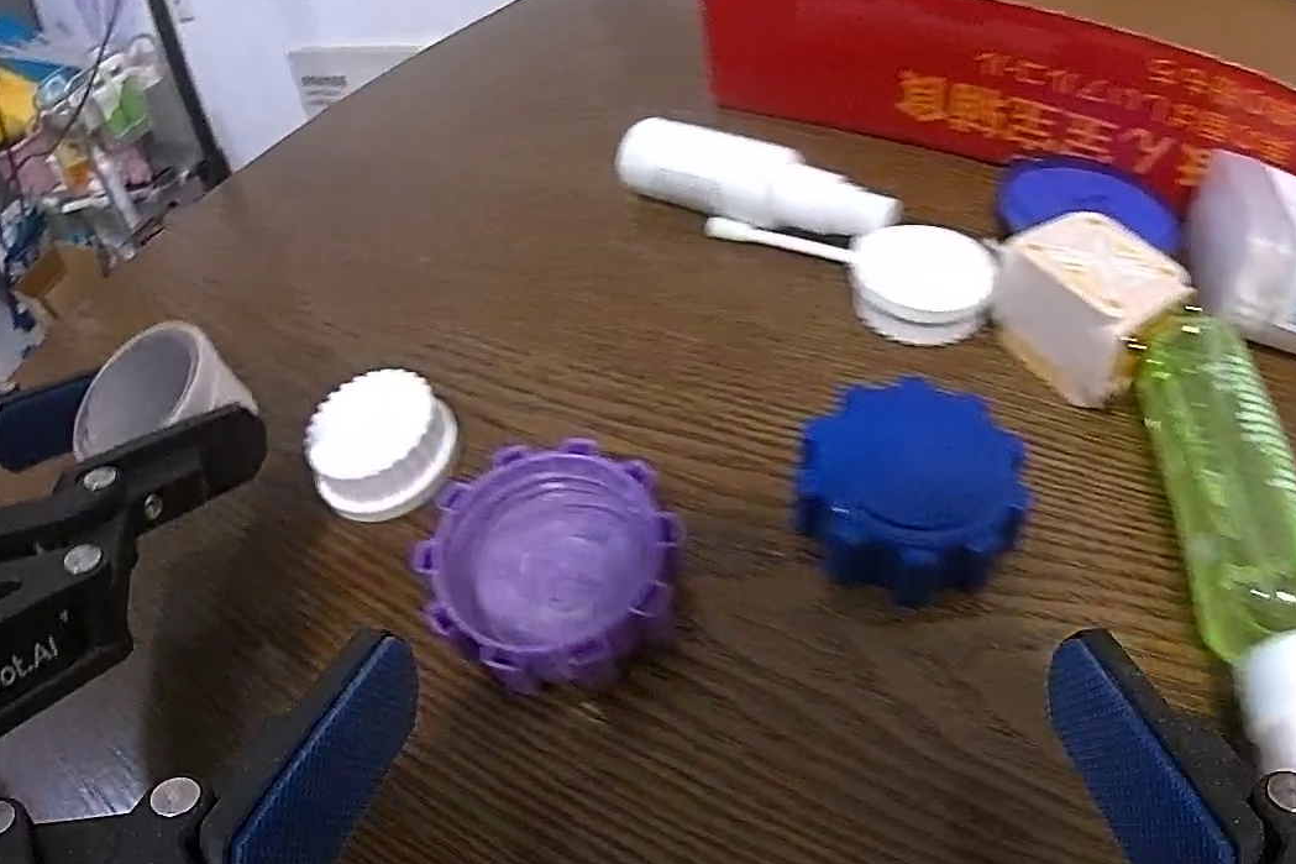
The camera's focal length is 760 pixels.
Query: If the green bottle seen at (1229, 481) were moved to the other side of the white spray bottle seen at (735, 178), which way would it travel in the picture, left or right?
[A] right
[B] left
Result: B
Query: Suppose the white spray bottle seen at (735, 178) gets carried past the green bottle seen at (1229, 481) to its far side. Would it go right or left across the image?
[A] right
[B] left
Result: A
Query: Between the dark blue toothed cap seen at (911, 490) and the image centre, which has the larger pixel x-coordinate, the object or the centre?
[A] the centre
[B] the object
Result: B
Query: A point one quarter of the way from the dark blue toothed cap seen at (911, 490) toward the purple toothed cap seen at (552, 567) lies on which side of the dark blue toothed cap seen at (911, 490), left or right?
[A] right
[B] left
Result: B
